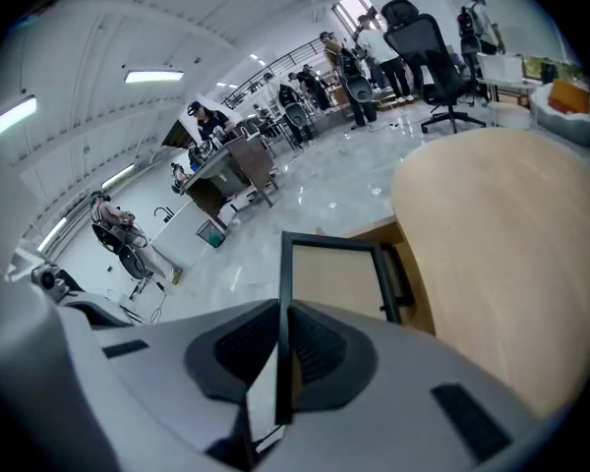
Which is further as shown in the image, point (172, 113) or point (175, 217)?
point (172, 113)

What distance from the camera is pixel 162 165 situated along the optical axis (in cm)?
380.7

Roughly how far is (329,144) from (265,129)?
2125 millimetres

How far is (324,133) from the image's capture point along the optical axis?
8.820ft

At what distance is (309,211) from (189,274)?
1.568 meters

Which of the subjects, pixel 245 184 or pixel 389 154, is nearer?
pixel 389 154

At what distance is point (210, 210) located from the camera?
163.2cm

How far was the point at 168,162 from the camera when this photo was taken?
13.209ft

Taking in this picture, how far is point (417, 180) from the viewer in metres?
0.190

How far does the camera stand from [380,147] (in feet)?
3.964

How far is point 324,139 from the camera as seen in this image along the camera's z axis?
2.381 metres

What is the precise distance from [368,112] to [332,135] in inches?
28.11

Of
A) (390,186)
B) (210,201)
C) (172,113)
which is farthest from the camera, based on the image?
(172,113)

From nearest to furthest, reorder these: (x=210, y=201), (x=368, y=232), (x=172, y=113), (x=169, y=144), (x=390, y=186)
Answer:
(x=368, y=232)
(x=390, y=186)
(x=210, y=201)
(x=172, y=113)
(x=169, y=144)

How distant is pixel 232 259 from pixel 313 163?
1465 mm

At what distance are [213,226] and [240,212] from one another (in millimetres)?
486

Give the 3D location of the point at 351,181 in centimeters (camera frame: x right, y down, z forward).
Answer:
(44.5, -42.3, 108.9)

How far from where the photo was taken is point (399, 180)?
0.211 metres

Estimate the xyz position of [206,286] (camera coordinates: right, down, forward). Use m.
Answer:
(-0.762, 0.450, 1.150)

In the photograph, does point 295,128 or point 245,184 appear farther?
point 295,128

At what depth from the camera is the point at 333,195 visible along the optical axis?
1.087 metres

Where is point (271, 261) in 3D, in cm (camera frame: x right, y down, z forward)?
(-14.9, 16.4, 95.3)

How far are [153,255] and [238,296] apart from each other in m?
1.481
